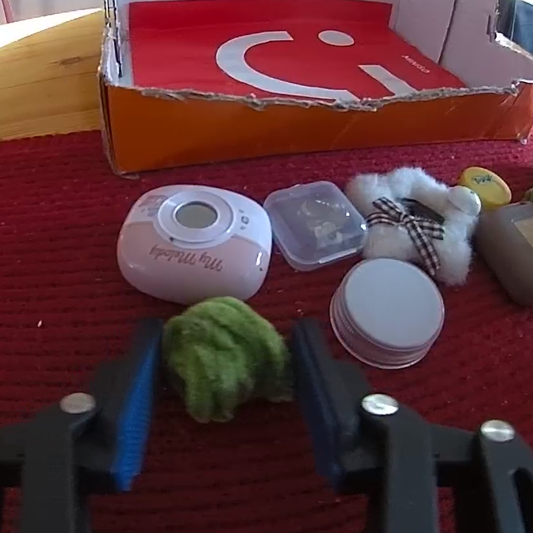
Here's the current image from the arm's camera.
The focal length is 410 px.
The green tuft at pixel 223,365 is approximately 3.3 cm in width.
